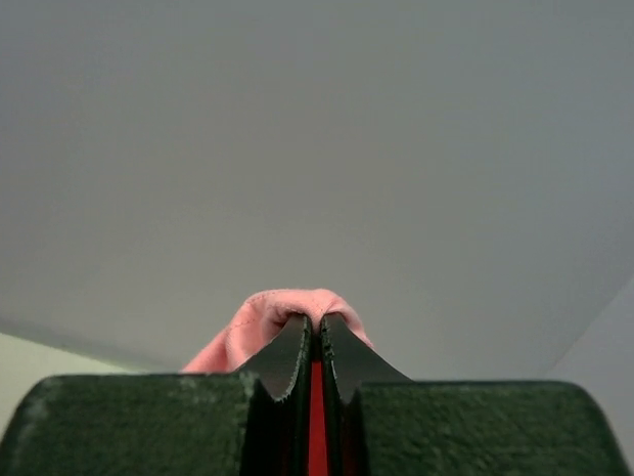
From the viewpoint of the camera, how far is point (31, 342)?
766 mm

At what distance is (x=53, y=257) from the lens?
0.69 meters

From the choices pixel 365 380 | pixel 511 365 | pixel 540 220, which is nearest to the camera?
pixel 365 380

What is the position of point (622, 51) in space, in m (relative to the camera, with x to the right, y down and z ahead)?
(0.334, -0.204, 0.436)

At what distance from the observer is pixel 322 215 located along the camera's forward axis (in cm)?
58.6

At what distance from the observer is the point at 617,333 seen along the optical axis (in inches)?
23.56

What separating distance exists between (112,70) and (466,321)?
2.071 feet

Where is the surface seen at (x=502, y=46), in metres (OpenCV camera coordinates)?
(0.208, -0.214, 0.448)

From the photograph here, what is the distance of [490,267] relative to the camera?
59.7cm

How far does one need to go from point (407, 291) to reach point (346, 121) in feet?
0.93

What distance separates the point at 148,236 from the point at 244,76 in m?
0.30

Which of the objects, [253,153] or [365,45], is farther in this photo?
[253,153]

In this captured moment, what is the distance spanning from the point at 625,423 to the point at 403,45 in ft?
1.95

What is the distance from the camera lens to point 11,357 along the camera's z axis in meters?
0.73

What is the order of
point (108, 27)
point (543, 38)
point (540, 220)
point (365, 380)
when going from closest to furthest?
point (365, 380)
point (543, 38)
point (108, 27)
point (540, 220)

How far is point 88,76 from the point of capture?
1.718 ft

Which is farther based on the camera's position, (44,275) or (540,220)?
(44,275)

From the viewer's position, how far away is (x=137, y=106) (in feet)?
1.76

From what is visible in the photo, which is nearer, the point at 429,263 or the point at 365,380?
the point at 365,380

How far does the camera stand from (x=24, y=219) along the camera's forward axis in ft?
2.15

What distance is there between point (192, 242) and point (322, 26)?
0.36m

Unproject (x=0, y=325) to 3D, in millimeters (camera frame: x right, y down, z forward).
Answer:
(-618, 170, 778)

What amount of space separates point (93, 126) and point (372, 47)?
390mm
